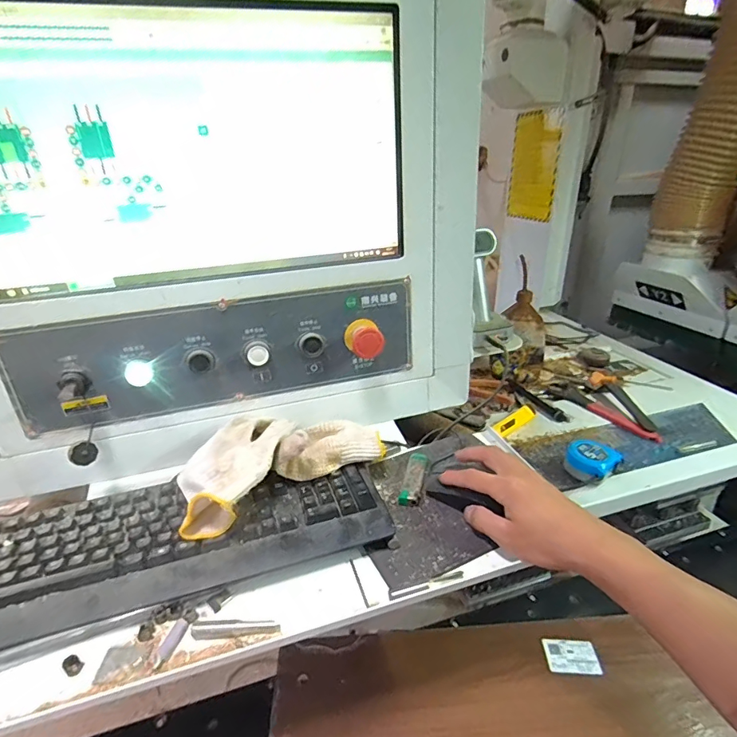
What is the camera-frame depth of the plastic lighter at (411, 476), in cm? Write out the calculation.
Edge pixels: (421, 453), (407, 506)
Actual size across the line of sight ≈ 6.7 cm
Size in pixels = √((421 − 407)² + (506 − 453)²) = 55 px
Focal length ≈ 450 px
Depth = focal length × actual size / size in pixels = 450 × 6.7 / 55 = 54.8 cm
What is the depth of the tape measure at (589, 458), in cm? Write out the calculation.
Edge pixels: (563, 461), (622, 461)
Actual size across the line of sight ≈ 8.8 cm
Size in pixels = 622 − 563 = 59 px
Depth = focal length × actual size / size in pixels = 450 × 8.8 / 59 = 67.1 cm
